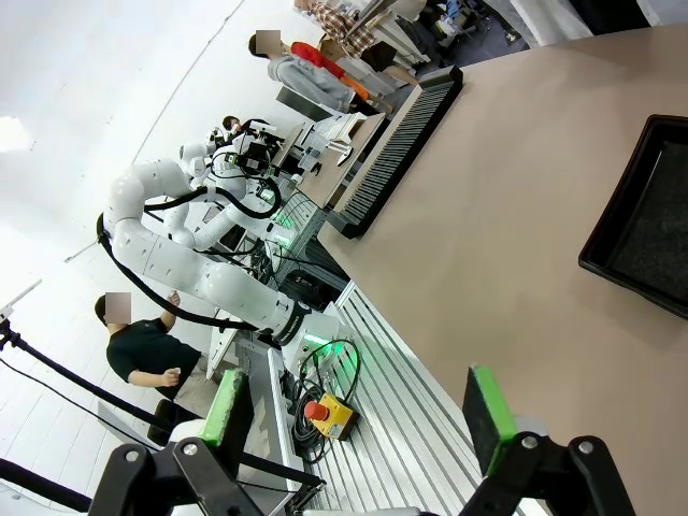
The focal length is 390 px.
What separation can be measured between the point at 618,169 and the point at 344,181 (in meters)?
1.666

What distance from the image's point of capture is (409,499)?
0.556 metres

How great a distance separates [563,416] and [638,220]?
19.3 cm

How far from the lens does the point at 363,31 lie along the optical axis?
3.246 metres

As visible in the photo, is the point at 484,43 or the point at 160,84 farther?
the point at 160,84

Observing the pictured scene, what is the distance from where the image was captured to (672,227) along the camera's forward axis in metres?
0.251

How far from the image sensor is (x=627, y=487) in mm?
201

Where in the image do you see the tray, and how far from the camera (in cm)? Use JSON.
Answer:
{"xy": [644, 226], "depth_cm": 28.0}

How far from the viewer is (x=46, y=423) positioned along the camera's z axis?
2.078 meters

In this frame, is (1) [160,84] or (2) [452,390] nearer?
(2) [452,390]

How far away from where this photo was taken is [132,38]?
4.002 m

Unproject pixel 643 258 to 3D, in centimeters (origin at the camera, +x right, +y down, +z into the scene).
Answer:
(26.1, -0.8, 26.9)

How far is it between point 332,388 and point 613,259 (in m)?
0.774

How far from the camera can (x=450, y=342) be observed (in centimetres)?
46.8

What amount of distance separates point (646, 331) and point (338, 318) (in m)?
0.880

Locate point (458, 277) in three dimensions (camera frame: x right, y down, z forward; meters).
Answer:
(0.156, 0.015, 0.520)

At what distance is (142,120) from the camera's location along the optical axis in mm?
4494

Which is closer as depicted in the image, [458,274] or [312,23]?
[458,274]
